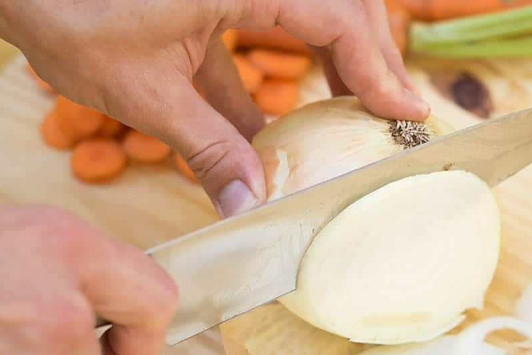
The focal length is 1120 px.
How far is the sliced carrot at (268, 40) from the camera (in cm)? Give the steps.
Endpoints: (237, 39), (307, 47)
Actual span ≈ 3.4 cm
Apparent span = √((307 - 237)² + (47 - 39)²) = 70 px
Distance from the camera = focal length · actual span / apparent span = 1120 · 3.4 / 70 = 54.4 cm
